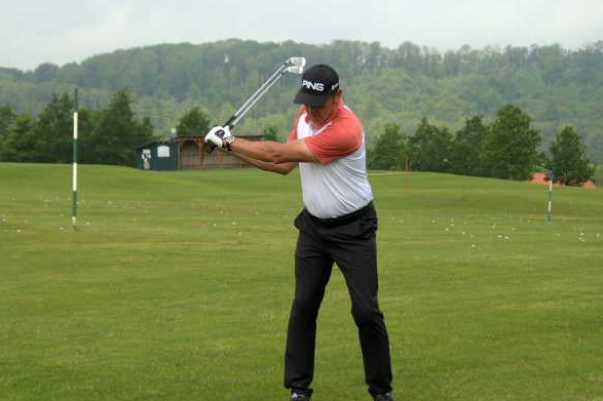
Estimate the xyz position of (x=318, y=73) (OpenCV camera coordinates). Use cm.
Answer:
(14, -102, 748)

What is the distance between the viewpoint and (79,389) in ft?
27.3

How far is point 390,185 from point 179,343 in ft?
229

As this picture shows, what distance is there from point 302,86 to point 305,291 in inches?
68.8

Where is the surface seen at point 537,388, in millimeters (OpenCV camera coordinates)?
(2120, 1686, 8294)

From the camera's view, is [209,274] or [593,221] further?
[593,221]

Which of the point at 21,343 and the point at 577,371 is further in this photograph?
the point at 21,343

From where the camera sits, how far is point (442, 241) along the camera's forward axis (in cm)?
2564

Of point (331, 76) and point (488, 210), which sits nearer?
point (331, 76)

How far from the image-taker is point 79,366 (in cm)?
928

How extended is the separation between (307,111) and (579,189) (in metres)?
72.9

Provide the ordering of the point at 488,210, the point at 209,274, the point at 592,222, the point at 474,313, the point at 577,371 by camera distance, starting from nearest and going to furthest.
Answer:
the point at 577,371, the point at 474,313, the point at 209,274, the point at 592,222, the point at 488,210

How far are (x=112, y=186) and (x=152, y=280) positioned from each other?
186 feet

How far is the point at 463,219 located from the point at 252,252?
21.3m

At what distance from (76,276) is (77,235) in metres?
8.82

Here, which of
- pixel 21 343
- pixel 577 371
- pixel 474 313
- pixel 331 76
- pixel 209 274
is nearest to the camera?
pixel 331 76

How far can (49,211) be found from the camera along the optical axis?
121 feet

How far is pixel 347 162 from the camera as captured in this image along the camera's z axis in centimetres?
760

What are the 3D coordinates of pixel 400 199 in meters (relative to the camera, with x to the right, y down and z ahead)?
(6.37, -0.07, 60.05)

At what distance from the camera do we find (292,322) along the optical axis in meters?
8.03

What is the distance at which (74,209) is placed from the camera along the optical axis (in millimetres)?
26795

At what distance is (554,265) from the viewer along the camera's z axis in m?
18.9

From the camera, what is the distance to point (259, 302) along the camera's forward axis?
13.8 metres
